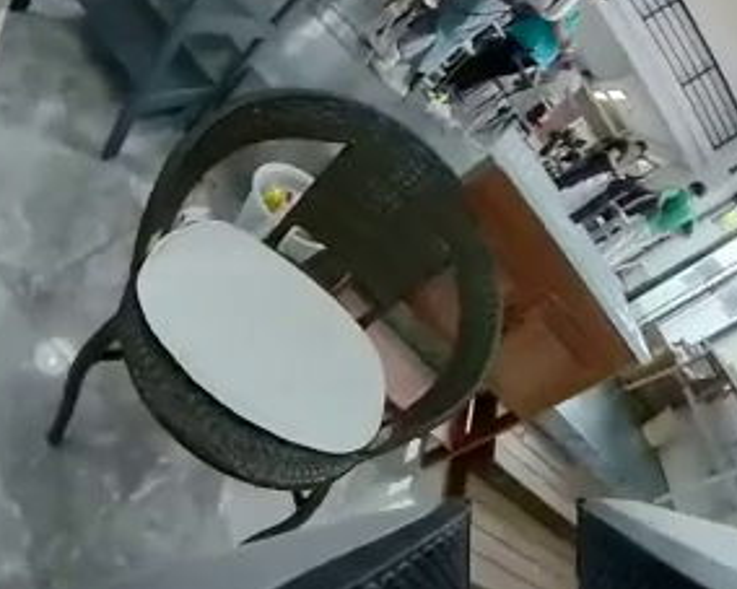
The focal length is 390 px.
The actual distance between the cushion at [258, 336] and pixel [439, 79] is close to 271.4 cm.
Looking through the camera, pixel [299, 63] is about 150.1 cm away.
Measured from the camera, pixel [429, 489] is 116.7 cm away.
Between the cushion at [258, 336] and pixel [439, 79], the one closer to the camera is the cushion at [258, 336].
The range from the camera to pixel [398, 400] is 112.7 cm.
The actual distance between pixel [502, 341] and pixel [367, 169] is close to 49.3 cm.
